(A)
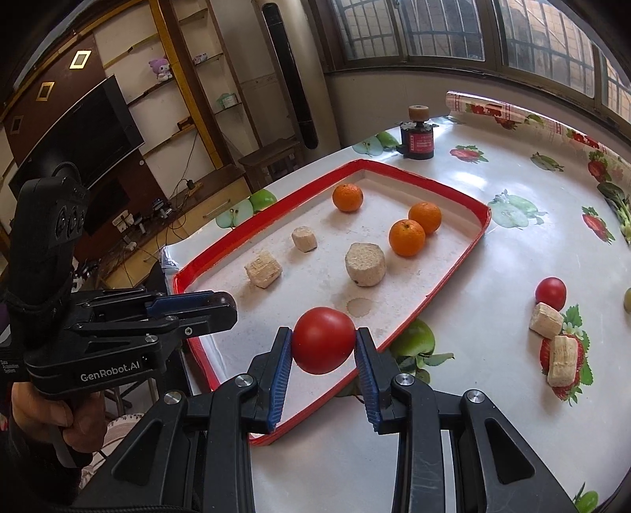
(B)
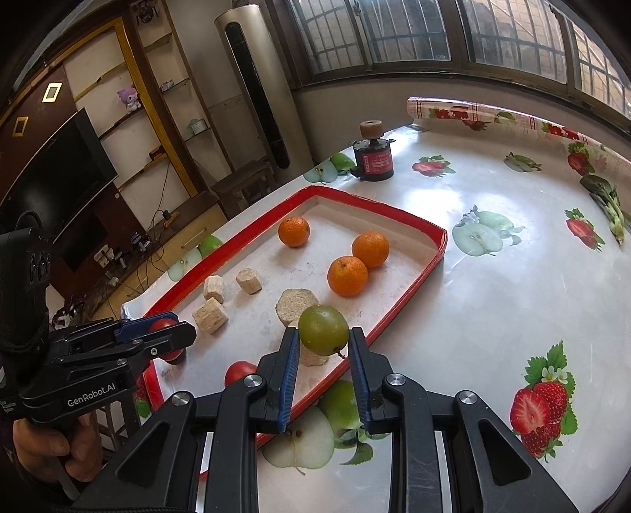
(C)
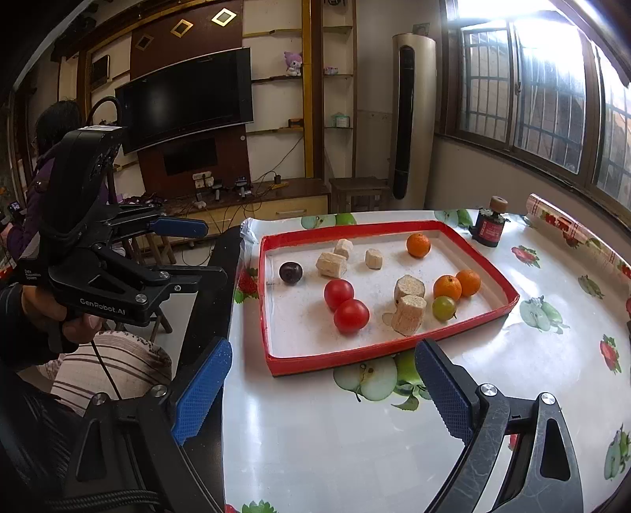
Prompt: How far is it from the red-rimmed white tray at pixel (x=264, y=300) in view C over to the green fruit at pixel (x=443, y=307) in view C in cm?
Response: 19

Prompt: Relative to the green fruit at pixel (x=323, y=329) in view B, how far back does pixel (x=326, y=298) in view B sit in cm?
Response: 11

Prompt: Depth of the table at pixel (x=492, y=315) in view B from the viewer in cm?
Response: 16

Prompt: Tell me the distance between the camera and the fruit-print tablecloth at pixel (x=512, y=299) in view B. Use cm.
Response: 16

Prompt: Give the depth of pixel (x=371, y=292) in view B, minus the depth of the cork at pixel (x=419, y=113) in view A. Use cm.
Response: -9

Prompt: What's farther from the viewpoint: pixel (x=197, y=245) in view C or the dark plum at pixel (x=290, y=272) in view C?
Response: pixel (x=197, y=245) in view C

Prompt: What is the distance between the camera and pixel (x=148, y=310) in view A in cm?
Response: 14

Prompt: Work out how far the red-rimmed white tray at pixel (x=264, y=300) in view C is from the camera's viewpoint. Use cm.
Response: 24

